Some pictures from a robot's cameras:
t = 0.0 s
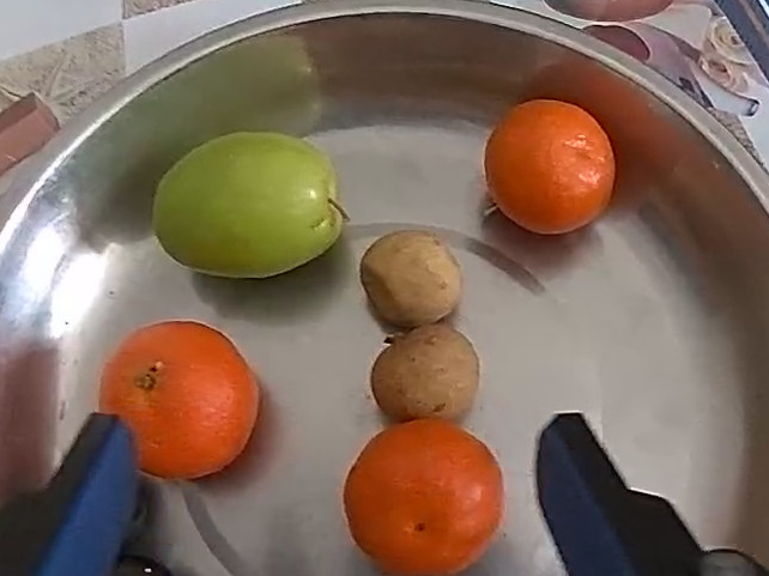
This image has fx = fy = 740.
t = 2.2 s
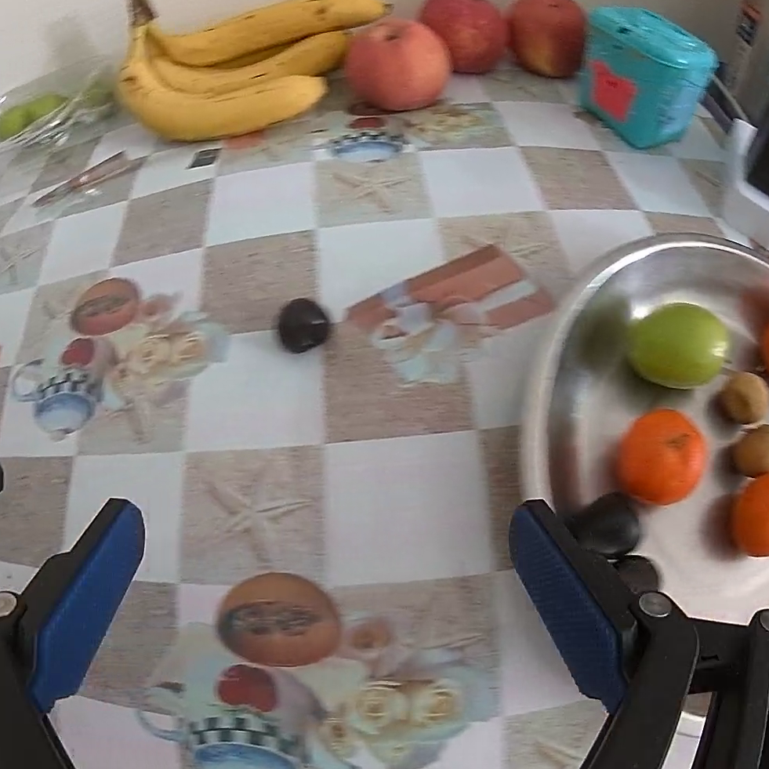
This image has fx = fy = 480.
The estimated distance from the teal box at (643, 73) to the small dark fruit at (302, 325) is 27.3 centimetres.
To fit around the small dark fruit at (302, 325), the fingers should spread 2.5 centimetres.
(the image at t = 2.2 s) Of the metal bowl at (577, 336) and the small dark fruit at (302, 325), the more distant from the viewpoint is the small dark fruit.
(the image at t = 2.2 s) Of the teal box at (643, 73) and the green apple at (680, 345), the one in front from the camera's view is the green apple.
